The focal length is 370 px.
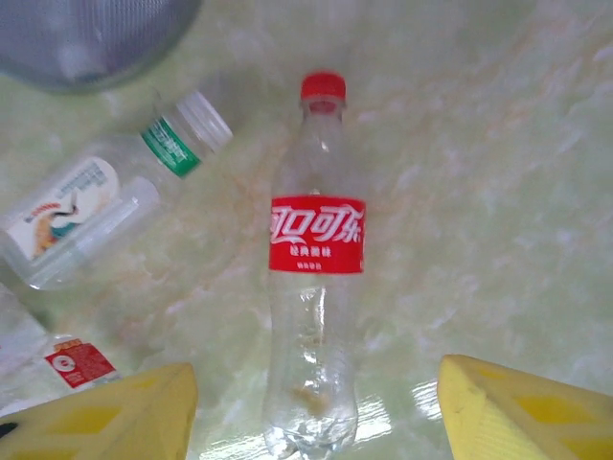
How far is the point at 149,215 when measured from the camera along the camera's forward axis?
0.27 metres

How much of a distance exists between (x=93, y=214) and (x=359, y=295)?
0.19 metres

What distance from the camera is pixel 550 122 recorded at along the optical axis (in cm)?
27.1

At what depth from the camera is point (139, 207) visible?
0.25 meters

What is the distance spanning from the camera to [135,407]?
6.8cm

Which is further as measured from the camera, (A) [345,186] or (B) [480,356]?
(B) [480,356]

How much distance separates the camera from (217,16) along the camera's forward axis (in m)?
0.29

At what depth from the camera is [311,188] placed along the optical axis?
0.748ft

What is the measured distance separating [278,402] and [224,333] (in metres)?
0.07

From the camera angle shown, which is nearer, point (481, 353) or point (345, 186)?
point (345, 186)

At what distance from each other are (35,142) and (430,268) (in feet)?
1.07

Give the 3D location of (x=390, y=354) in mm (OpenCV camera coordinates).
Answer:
(59, 90, 272)

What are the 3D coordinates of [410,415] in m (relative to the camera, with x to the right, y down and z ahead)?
(0.074, 0.134, 0.269)

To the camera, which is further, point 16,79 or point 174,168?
point 16,79

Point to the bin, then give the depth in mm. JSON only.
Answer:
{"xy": [86, 38], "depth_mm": 223}

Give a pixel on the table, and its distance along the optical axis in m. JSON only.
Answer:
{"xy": [498, 191], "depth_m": 0.272}

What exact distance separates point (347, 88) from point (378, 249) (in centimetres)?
12.4

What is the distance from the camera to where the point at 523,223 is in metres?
0.27

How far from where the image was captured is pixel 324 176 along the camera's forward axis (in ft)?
0.77
